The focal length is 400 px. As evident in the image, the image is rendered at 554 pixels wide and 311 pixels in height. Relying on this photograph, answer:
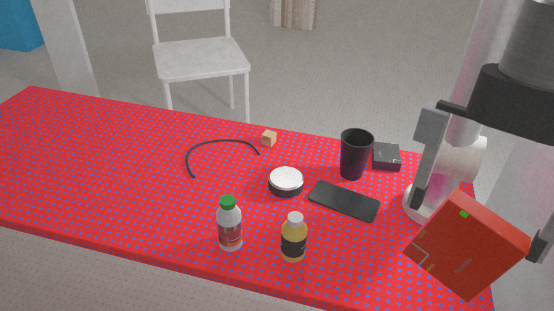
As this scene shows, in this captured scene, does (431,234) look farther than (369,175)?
No

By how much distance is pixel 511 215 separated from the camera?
952mm

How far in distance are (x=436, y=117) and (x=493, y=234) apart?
115 millimetres

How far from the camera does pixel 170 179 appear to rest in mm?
978

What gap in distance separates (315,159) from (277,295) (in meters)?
0.404

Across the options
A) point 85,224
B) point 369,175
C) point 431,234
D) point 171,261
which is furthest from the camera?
point 369,175

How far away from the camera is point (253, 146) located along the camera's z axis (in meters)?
1.081

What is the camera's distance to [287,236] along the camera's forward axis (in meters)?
0.751

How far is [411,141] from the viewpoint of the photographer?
2.242 metres

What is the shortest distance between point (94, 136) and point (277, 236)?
616mm

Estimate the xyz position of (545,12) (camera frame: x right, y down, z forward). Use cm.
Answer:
(17.3, -9.2, 25.7)

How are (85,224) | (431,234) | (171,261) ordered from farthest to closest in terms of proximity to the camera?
(85,224)
(171,261)
(431,234)

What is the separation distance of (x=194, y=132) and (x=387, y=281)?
0.655 m

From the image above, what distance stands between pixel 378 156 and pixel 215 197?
0.426m

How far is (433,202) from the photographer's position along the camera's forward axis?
2.821ft

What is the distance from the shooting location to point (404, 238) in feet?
2.787

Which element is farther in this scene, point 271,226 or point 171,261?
point 271,226

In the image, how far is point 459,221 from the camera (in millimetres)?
362

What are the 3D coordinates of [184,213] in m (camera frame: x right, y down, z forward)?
(-0.206, 0.131, 0.890)

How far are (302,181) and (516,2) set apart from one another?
1.756ft

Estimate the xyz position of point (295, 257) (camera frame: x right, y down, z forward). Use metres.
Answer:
(0.036, 0.202, 0.784)

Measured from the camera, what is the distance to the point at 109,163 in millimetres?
1019

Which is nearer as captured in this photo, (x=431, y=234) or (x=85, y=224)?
(x=431, y=234)
